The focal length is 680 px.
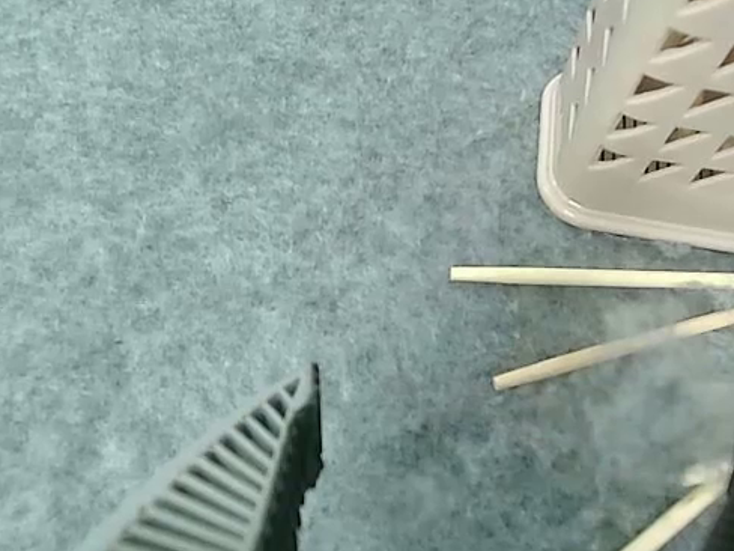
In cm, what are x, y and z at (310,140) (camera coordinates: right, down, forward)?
(-1.8, -4.4, 22.6)

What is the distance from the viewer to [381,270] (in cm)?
20.8

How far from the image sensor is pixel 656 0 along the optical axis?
14.8cm

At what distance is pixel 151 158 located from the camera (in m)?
0.222

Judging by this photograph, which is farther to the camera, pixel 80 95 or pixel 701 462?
pixel 80 95

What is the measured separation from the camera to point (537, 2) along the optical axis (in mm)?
248

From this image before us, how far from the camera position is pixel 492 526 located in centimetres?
18.0

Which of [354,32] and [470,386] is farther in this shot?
[354,32]

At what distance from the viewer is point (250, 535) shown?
0.286ft

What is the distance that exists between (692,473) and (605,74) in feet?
0.364

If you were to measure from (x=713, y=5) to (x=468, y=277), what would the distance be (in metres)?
0.096

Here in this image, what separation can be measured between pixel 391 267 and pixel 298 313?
1.25 inches

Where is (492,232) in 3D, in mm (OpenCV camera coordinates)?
(40, -14, 213)

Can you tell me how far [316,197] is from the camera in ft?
0.714

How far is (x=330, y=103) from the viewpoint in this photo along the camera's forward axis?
23.1 cm

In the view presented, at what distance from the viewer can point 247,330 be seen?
20.1cm

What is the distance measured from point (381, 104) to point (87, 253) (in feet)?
0.343

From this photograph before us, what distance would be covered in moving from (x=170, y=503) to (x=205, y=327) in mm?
113

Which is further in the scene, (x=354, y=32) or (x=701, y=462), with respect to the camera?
(x=354, y=32)

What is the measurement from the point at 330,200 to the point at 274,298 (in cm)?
3.7

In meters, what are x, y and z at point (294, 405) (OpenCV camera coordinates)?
(-0.012, 0.022, 0.114)
